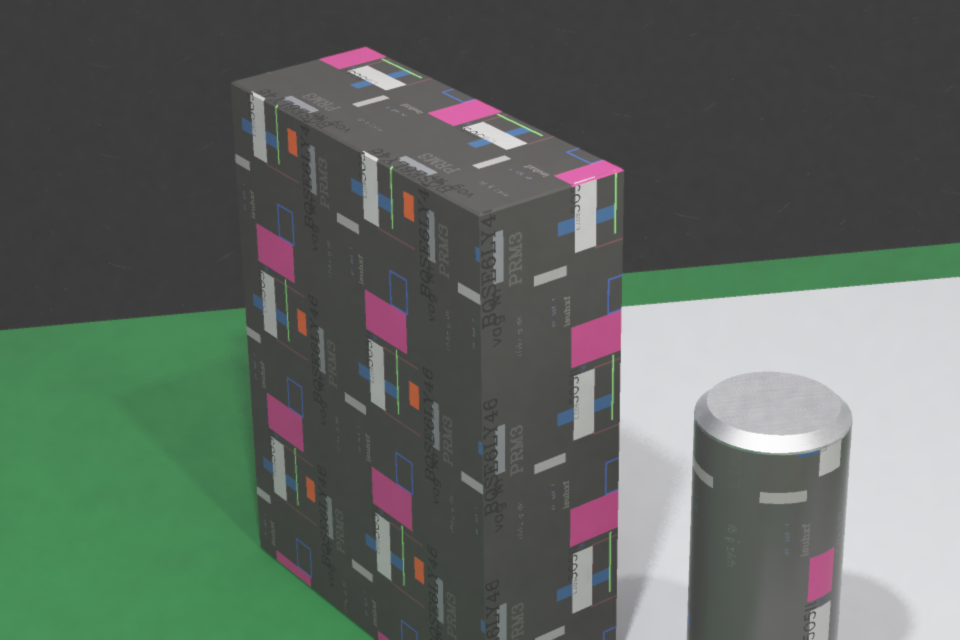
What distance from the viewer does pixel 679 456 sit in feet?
3.323

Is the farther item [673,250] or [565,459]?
[673,250]

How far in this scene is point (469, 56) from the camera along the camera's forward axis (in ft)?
11.684

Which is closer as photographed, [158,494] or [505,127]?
[505,127]

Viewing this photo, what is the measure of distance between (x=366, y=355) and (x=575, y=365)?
0.081 m

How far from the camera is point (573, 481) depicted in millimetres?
820

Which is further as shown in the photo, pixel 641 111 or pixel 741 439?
pixel 641 111

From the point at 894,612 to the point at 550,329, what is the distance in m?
0.212

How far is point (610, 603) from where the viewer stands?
85.6 centimetres

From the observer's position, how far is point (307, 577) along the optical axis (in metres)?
0.923

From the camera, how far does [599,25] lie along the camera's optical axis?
3681 mm

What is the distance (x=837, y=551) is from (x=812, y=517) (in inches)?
0.96

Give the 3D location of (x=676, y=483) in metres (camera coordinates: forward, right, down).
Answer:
(0.992, 0.084, 0.070)

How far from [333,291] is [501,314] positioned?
0.093 metres

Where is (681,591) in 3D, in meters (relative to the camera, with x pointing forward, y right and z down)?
(0.918, 0.080, 0.108)

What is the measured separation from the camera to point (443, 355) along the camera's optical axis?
31.10 inches

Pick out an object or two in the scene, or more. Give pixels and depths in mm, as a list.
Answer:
- box (431, 353): 796 mm

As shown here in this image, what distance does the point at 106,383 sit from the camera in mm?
1081
